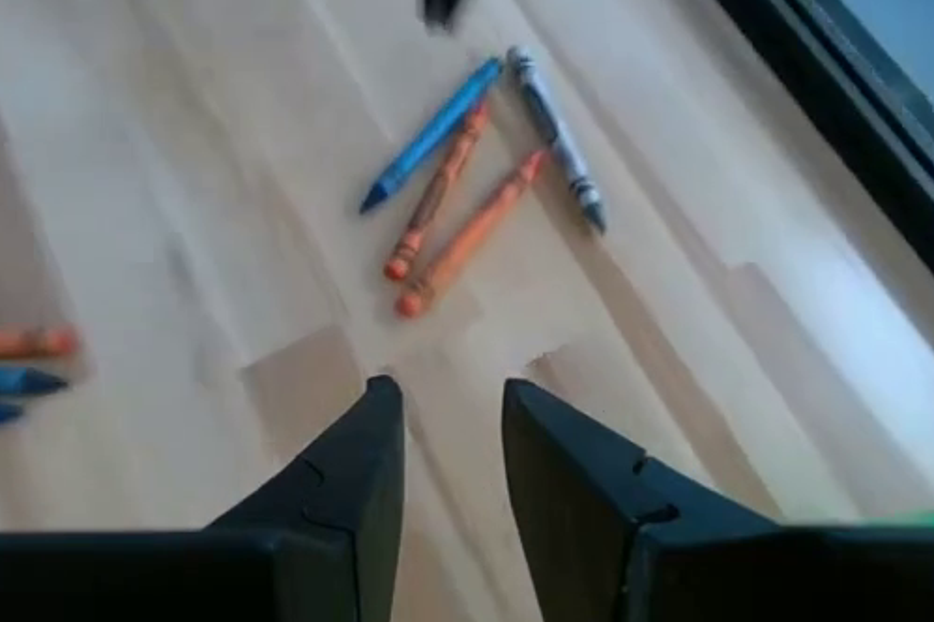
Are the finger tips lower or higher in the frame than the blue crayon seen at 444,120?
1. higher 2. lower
2.
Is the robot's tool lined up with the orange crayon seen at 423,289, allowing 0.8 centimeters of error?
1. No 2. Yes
1.
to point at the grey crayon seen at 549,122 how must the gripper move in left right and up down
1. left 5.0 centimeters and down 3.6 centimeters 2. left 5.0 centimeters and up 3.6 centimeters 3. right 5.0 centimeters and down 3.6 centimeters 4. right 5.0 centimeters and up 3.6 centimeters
4.
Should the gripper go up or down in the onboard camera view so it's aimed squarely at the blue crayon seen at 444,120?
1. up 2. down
1.
